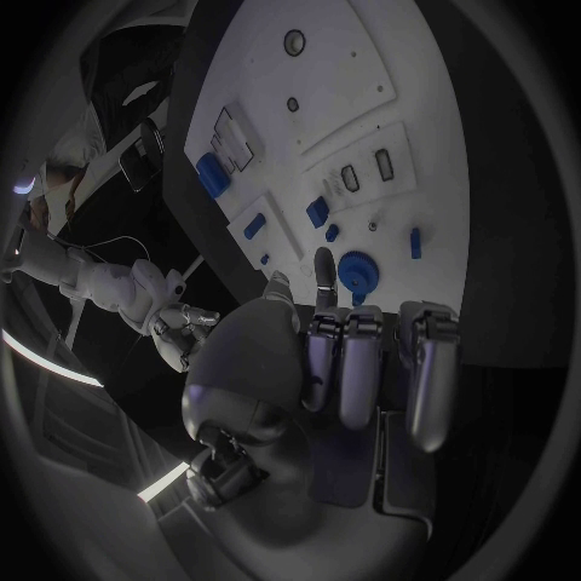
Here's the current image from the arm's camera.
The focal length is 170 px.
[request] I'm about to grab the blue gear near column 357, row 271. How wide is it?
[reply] 4.8 cm
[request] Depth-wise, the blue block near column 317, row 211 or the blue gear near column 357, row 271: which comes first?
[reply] the blue block
